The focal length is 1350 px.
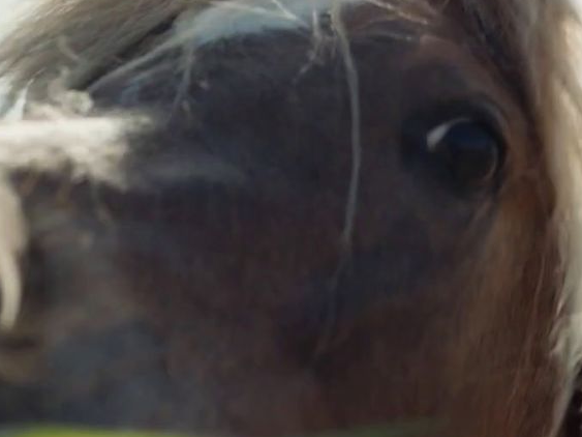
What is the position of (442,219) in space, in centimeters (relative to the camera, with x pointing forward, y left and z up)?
(203, -23, 0)

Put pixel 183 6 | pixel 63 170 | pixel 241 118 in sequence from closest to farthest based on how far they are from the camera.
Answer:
1. pixel 63 170
2. pixel 241 118
3. pixel 183 6

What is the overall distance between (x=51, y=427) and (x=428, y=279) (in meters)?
0.76

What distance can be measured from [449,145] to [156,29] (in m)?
0.55

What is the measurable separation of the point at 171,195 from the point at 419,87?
563mm

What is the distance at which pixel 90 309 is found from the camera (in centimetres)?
148

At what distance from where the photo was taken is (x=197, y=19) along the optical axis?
2.13m

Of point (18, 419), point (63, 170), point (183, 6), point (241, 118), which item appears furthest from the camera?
point (183, 6)

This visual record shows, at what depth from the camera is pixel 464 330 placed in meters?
2.03

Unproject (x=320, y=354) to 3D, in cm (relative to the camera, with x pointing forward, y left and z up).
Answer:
(182, -4, -18)

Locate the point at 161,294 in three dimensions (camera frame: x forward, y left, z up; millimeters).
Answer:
(1596, 154, -90)

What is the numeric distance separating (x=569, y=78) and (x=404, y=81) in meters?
0.37

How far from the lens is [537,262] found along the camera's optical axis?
7.30ft

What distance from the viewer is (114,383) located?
4.84ft

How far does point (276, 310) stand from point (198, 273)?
6.1 inches

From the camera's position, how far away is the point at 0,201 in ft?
4.56

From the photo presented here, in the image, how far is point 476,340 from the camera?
2.05m

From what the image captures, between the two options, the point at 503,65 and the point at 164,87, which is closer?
the point at 164,87

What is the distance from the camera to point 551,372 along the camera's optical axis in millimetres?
2189

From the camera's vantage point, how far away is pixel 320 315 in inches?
72.0

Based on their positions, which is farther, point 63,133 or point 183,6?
point 183,6

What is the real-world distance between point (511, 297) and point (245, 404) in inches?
24.7
